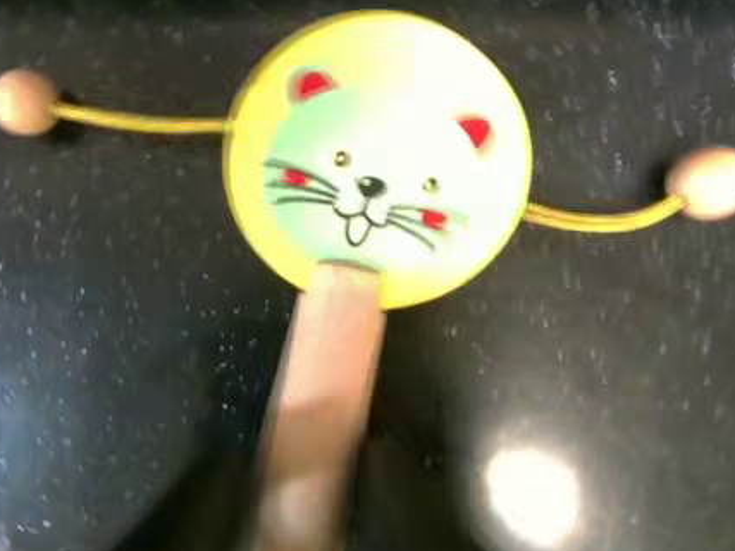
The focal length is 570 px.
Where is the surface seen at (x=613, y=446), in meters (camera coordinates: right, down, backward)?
(0.044, 0.031, -0.108)

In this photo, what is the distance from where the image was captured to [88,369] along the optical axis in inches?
4.06

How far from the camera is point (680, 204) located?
106 millimetres

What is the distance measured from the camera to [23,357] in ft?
0.336

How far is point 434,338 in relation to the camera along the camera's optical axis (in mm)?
107

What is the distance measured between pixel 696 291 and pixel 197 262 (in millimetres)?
93

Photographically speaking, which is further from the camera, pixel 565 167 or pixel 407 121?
pixel 565 167

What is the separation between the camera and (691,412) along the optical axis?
0.110m

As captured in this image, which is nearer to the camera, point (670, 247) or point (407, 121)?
point (407, 121)

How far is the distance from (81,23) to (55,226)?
0.040 meters

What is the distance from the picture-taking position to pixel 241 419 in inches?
4.13

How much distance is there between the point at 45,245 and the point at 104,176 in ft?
0.058

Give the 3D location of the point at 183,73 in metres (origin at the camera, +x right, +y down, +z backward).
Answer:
(-0.036, -0.039, -0.105)

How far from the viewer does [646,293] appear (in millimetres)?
110

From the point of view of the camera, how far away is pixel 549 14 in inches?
4.29

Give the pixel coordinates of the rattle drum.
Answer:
[377, 159]
